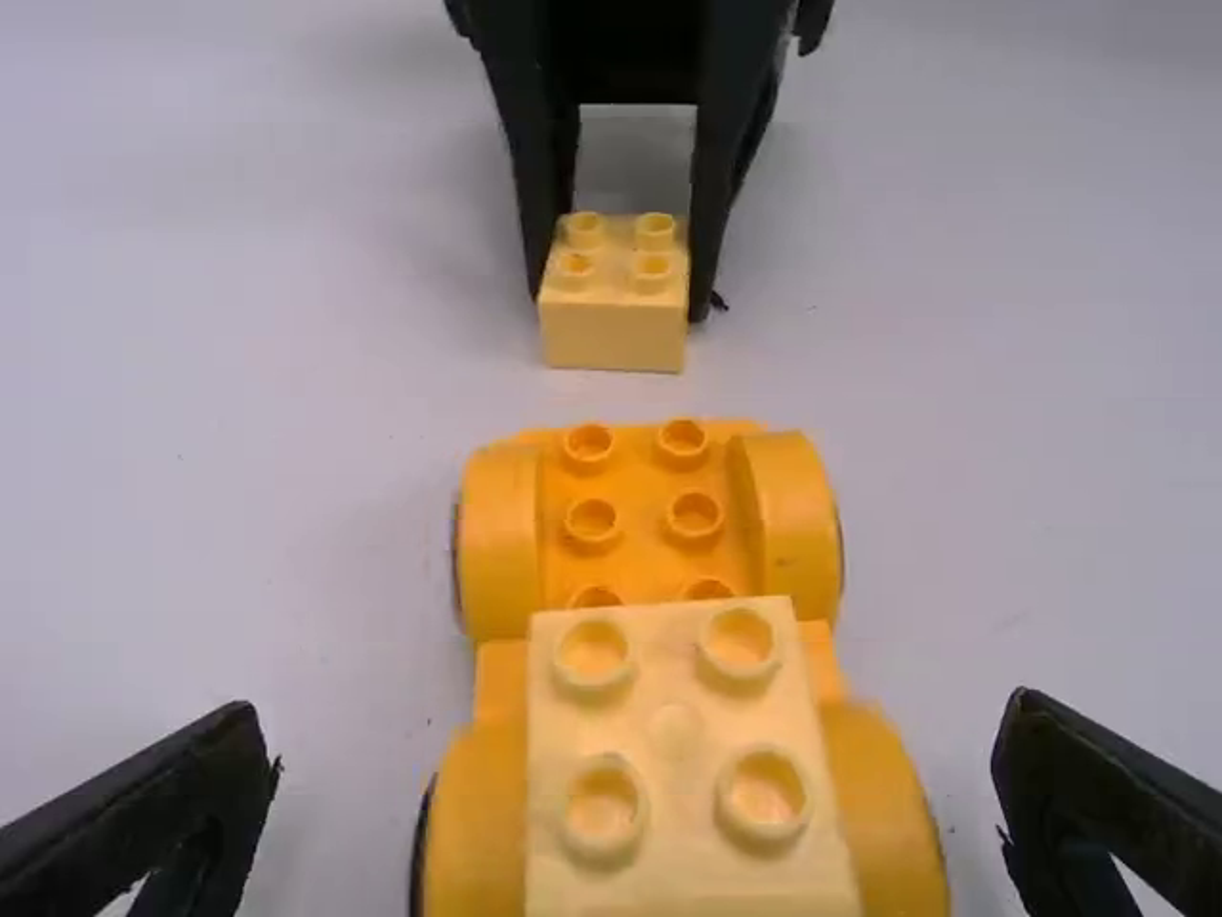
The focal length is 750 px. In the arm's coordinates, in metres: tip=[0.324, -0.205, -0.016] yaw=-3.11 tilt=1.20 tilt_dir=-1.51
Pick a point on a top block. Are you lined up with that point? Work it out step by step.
Top block: at (673, 726)
Where the gripper would land if lowered straight down: (631, 736)
Gap right in the picture ≈ 0.006 m
Gap up in the picture ≈ -0.005 m
Picture right, in the arm's axes = (cos(yaw), sin(yaw)) = (cos(-3.11), sin(-3.11)) = (-1.000, -0.032)
Picture up, in the arm's axes = (-sin(yaw), cos(yaw)) = (0.032, -1.000)
Move = gap right * picture right + gap up * picture up = 0.006 * (-1.000, -0.032) + (-0.005) * (0.032, -1.000) = (-0.006, 0.005) m
Target = tip + move = (0.324, -0.205) + (-0.006, 0.005) = (0.318, -0.200) m
Distance to move = sqrt((-0.006)^2 + 0.005^2) = 0.008 m
Lined up (within 0.02 m)? 0.008 < 0.02, so yes
